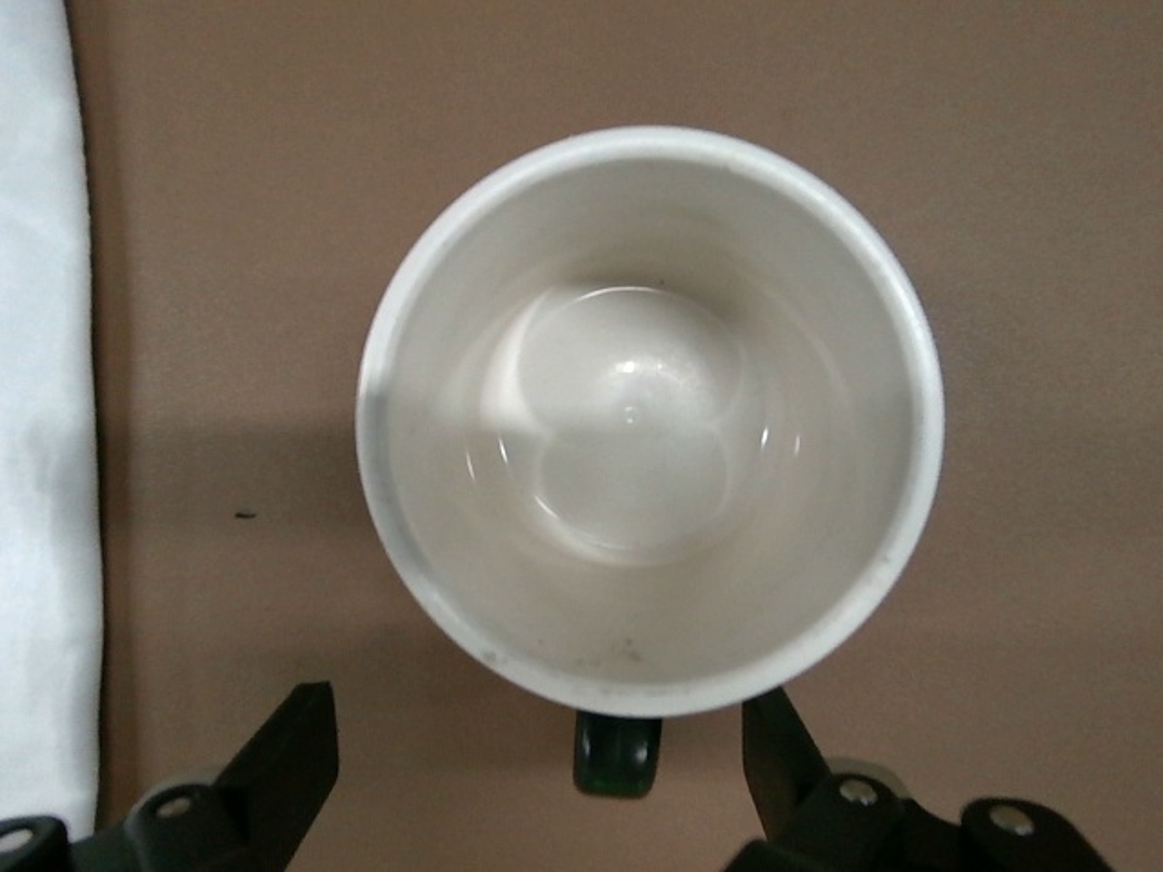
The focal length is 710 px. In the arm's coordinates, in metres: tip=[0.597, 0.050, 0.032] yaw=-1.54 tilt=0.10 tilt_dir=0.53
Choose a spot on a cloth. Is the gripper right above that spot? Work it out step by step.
Cloth: pixel (49, 553)
Where the gripper would land: (555, 637)
Offset right in the picture ≈ -0.148 m
Offset up in the picture ≈ 0.027 m
Picture right, in the arm's axes = (cos(yaw), sin(yaw)) = (cos(-1.54), sin(-1.54)) = (0.031, -1.000)
Picture up, in the arm's axes = (-sin(yaw), cos(yaw)) = (1.000, 0.031)
Move = offset right * picture right + offset up * picture up = -0.148 * (0.031, -1.000) + 0.027 * (1.000, 0.031) = (0.022, 0.149) m
New position = tip + move = (0.597, 0.050) + (0.022, 0.149) = (0.619, 0.199) m
Length of the move = sqrt(0.022^2 + 0.149^2) = 0.151 m
Lined up (within 0.02 m)? 0.151 >= 0.02, so no
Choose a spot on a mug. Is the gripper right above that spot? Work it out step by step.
Mug: pixel (651, 413)
Where the gripper would land: (555, 637)
Offset right in the picture ≈ 0.029 m
Offset up in the picture ≈ 0.066 m
Picture right, in the arm's axes = (cos(yaw), sin(yaw)) = (cos(-1.54), sin(-1.54)) = (0.031, -1.000)
Picture up, in the arm's axes = (-sin(yaw), cos(yaw)) = (1.000, 0.031)
Move = offset right * picture right + offset up * picture up = 0.029 * (0.031, -1.000) + 0.066 * (1.000, 0.031) = (0.067, -0.027) m
New position = tip + move = (0.597, 0.050) + (0.067, -0.027) = (0.664, 0.023) m
Length of the move = sqrt(0.067^2 + (-0.027)^2) = 0.072 m
Lined up (within 0.02 m)? 0.072 >= 0.02, so no
